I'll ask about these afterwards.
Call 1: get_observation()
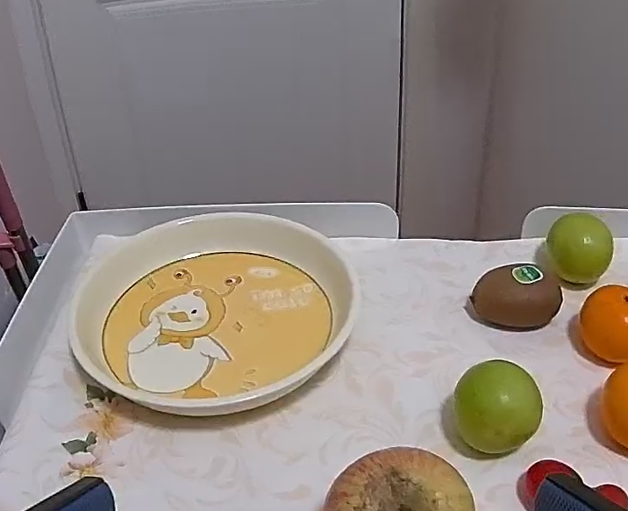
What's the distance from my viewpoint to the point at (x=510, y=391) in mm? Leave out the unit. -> 348
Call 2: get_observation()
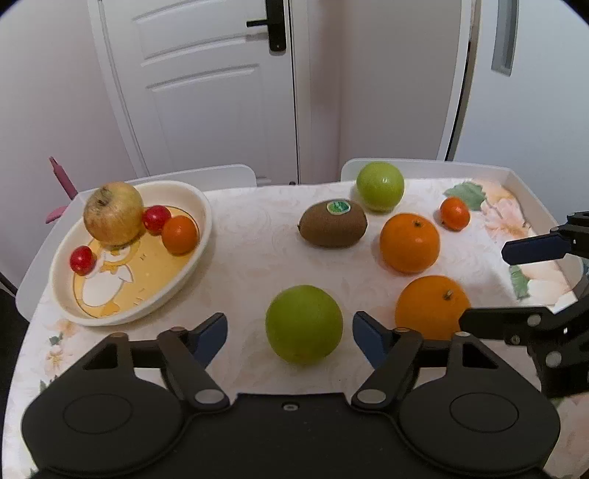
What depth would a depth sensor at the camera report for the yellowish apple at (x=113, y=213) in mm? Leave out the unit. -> 236
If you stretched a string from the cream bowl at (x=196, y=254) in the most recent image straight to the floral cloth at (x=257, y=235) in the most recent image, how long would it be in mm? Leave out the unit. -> 76
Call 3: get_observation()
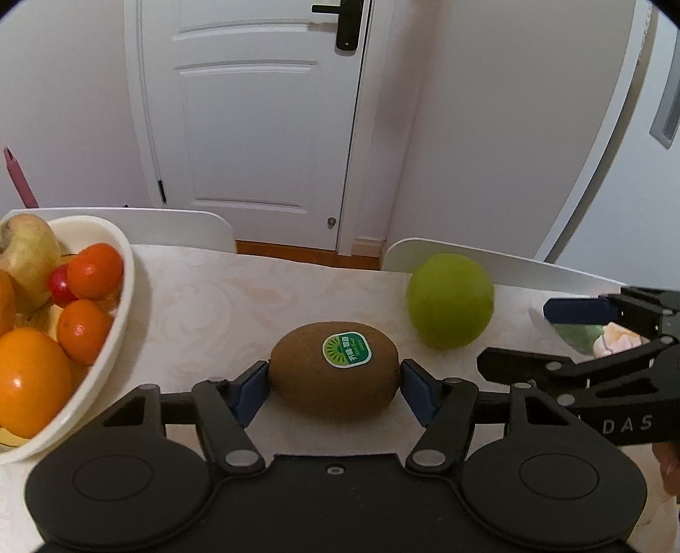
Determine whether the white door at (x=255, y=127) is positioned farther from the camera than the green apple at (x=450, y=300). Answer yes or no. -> Yes
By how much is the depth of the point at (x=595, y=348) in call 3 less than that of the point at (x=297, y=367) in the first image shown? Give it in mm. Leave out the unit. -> 225
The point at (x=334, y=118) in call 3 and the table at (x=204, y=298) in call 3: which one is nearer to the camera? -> table at (x=204, y=298) in call 3
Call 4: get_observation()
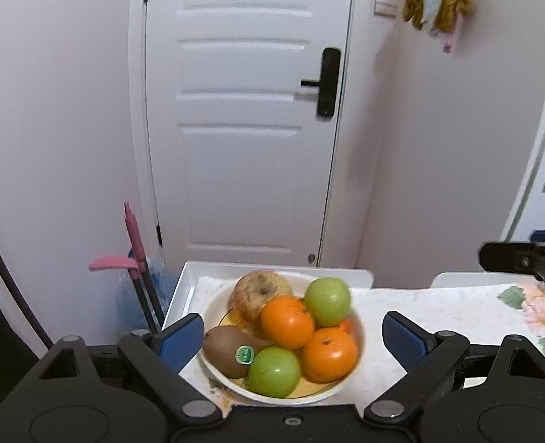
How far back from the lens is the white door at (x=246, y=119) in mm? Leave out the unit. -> 1201
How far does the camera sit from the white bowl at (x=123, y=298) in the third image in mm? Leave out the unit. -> 148
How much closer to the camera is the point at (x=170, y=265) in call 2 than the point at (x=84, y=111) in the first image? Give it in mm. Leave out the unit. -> 1153
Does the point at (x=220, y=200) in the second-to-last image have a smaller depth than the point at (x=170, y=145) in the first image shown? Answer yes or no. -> Yes
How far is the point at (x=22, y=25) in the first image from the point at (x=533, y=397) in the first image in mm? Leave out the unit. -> 1327
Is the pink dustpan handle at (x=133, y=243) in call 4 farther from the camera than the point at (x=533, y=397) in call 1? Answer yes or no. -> Yes
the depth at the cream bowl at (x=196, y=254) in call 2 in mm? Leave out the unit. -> 224
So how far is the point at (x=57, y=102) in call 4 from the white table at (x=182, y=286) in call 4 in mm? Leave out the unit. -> 676
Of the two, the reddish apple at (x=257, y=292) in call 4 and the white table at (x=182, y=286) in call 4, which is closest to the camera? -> reddish apple
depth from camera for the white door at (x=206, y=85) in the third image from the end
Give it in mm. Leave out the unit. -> 944
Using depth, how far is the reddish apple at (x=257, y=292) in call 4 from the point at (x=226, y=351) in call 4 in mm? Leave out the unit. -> 87
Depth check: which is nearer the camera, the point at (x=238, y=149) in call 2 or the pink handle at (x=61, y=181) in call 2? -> pink handle at (x=61, y=181) in call 2
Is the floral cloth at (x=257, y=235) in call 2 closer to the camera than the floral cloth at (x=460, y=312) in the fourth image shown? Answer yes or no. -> Yes
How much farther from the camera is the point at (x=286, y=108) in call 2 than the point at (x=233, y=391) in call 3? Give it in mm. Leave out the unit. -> 942
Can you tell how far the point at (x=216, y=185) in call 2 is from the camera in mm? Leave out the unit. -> 326
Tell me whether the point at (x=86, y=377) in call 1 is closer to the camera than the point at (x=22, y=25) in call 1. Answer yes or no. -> Yes
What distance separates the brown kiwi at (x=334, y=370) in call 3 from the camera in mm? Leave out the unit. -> 129
